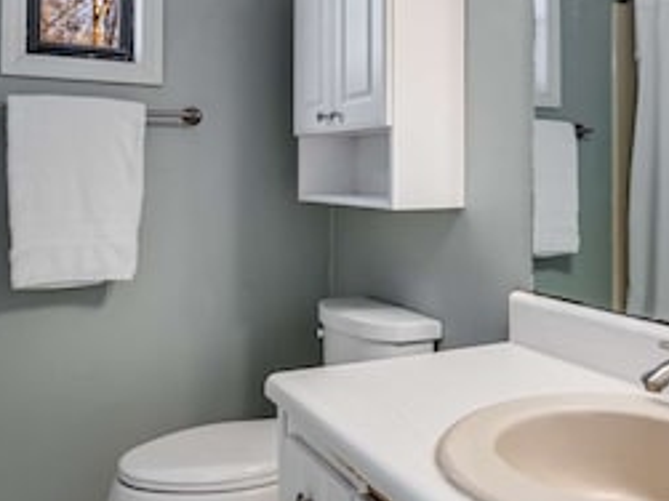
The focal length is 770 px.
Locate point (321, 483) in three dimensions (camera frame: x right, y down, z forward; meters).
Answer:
(-0.01, 0.34, 1.21)

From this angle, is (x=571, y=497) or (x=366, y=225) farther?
(x=366, y=225)

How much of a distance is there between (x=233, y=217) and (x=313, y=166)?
32 centimetres

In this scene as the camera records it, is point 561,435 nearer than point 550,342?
Yes

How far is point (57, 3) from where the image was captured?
230cm

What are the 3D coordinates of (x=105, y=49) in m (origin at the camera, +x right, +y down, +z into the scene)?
(-0.67, -0.61, 2.34)

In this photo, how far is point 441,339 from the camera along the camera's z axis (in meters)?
1.98

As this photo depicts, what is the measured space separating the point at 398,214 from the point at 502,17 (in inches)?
27.8

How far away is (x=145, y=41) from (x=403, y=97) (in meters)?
0.92

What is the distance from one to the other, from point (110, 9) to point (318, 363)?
1273 mm

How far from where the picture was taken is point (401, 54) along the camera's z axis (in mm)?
1773

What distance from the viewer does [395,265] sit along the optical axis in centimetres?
224

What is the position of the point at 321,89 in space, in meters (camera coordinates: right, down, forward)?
(-0.03, -0.45, 2.10)

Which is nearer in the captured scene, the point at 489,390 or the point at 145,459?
the point at 489,390

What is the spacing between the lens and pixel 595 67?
142 cm

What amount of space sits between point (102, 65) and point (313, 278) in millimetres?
932

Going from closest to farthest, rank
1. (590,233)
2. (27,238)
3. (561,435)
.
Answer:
1. (561,435)
2. (590,233)
3. (27,238)

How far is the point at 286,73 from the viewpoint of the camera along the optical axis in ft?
8.16

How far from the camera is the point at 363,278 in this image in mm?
2422

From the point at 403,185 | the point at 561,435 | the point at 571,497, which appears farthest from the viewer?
the point at 403,185

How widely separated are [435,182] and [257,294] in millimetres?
892

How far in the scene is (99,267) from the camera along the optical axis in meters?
2.24

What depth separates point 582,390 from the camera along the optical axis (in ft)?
4.17
